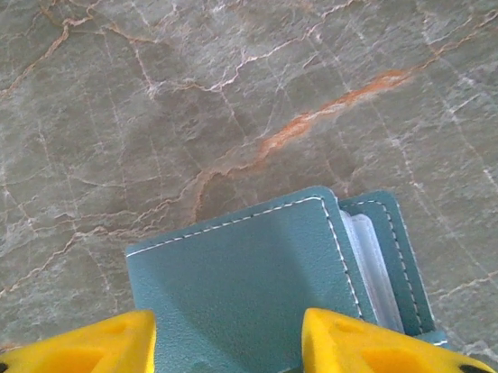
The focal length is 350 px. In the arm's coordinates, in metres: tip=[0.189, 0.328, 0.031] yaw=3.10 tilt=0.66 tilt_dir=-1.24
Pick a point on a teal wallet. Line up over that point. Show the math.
Teal wallet: pixel (235, 270)
Where the gripper would land: (232, 325)
Error right in the image ≈ 0.001 m
Error up in the image ≈ 0.015 m
Image right, in the arm's axes = (cos(yaw), sin(yaw)) = (cos(3.10), sin(3.10)) = (-0.999, 0.042)
Image up, in the arm's axes = (-sin(yaw), cos(yaw)) = (-0.042, -0.999)
Move = error right * image right + error up * image up = 0.001 * (-0.999, 0.042) + 0.015 * (-0.042, -0.999) = (-0.002, -0.015) m
Goal = tip + move = (0.189, 0.328) + (-0.002, -0.015) = (0.187, 0.313) m
Length of the move = sqrt((-0.002)^2 + (-0.015)^2) = 0.015 m
Lined up before moving (within 0.02 m)? 0.015 < 0.02, so yes
